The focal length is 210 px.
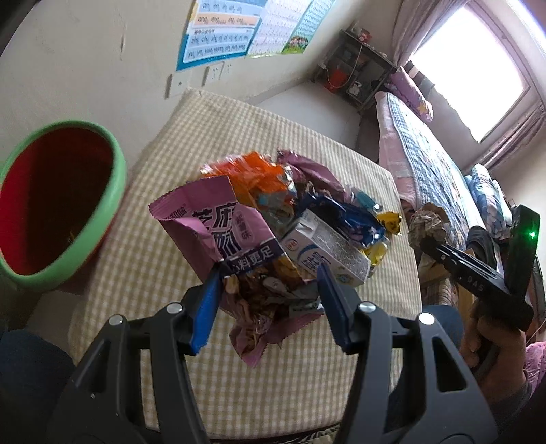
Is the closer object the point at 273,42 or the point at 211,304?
the point at 211,304

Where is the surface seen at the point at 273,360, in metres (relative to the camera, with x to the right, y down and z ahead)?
(0.002, 0.157, 0.188)

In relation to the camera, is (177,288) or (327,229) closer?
(177,288)

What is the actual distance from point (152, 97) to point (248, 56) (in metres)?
0.510

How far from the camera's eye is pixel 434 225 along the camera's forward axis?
184mm

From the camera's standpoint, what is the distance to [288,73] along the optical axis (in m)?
1.298

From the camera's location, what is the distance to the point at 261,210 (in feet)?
0.797

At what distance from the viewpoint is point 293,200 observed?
0.245 meters

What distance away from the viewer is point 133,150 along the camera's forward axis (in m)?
0.547

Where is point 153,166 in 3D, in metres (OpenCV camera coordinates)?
(-0.155, -0.063, 0.239)

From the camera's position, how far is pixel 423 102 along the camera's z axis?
1.468 m

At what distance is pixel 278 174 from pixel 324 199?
0.207ft

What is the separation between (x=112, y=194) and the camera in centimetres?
17.0

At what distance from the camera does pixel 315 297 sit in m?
0.117

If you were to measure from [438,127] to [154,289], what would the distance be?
2.907 meters

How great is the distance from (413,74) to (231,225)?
9.014 feet

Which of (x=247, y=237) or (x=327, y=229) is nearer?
(x=247, y=237)

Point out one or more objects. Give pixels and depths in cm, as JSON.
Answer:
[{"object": "torn purple snack wrapper", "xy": [222, 235], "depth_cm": 11.4}, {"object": "checked counter", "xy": [143, 259], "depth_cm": 18.5}, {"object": "green-rimmed bin", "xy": [117, 191], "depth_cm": 17.9}]
